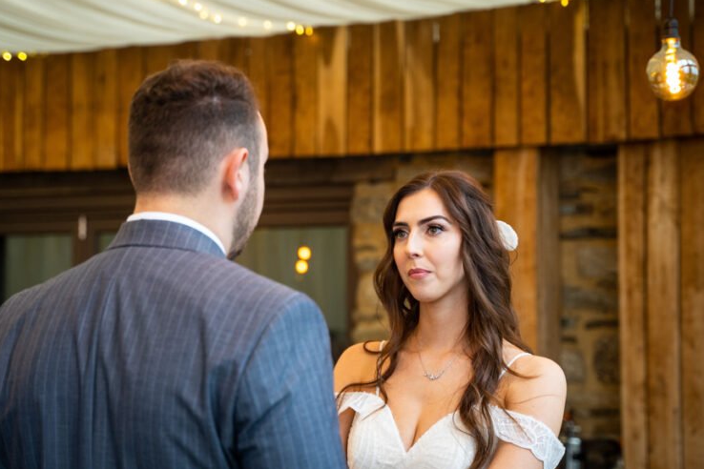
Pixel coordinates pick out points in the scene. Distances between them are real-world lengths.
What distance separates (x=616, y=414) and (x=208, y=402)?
3829 millimetres

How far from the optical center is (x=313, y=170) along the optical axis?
5545 millimetres

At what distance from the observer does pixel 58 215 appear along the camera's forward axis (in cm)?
609

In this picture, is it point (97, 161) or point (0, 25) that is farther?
point (97, 161)

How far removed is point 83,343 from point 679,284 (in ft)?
12.0

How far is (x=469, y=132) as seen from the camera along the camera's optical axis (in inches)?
198

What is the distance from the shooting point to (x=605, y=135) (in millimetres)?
4761

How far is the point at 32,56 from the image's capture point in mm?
5832

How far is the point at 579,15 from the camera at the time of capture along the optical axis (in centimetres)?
484

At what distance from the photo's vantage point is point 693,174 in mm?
4657

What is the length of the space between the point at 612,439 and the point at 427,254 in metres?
2.48

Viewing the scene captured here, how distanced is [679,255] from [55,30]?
294 cm

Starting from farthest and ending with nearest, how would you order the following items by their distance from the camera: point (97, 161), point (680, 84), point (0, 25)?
point (97, 161)
point (0, 25)
point (680, 84)

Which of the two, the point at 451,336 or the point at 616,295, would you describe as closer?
the point at 451,336

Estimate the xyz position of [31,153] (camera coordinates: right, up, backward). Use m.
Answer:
(-1.74, 0.44, -5.83)

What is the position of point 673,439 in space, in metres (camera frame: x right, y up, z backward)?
(1.36, -0.87, -4.63)

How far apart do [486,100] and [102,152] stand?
2067 mm

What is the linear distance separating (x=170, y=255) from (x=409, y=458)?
52.8 inches

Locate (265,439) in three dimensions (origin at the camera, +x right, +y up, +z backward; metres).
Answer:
(-0.11, -0.27, -1.39)

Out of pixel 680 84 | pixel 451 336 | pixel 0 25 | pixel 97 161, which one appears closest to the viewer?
pixel 451 336

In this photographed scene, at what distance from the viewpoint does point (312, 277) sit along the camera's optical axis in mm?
5595

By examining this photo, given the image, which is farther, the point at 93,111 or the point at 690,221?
the point at 93,111

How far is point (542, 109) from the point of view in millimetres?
4893
